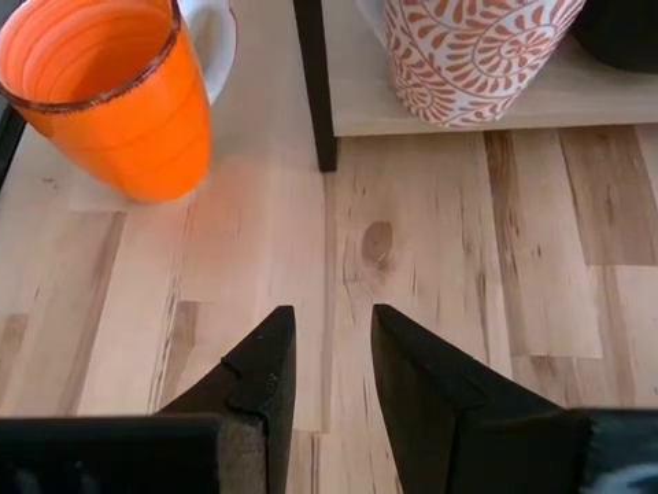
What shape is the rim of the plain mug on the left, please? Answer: Round
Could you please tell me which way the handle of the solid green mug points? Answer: The solid-coloured mug is orange rather than green, and its handle points to the right.
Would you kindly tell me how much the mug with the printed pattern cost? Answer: I'm sorry, but the price of that mug can't be told from the photo.
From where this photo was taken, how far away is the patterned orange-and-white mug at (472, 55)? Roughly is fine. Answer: 18 centimeters
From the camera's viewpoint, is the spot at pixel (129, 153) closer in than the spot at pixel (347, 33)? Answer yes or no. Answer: Yes
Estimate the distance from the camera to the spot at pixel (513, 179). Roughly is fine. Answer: 27 centimeters
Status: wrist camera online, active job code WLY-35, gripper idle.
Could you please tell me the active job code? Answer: WLY-35
